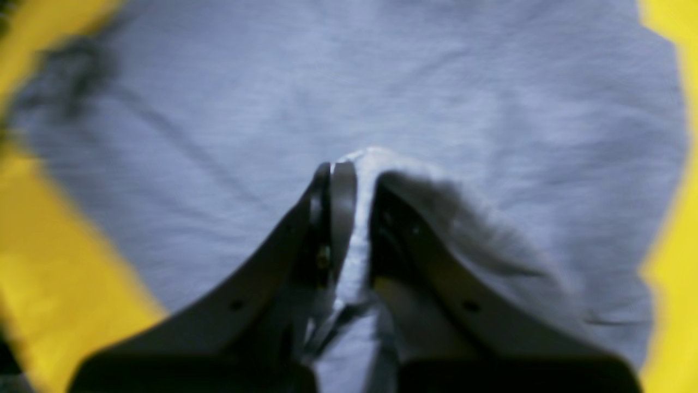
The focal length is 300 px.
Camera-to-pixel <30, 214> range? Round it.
0.30m
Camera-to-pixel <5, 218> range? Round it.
0.31m
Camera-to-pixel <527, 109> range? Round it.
0.22m
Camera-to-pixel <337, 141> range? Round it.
0.25m
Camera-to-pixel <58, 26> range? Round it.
0.39m
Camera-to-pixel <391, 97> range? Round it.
0.25m
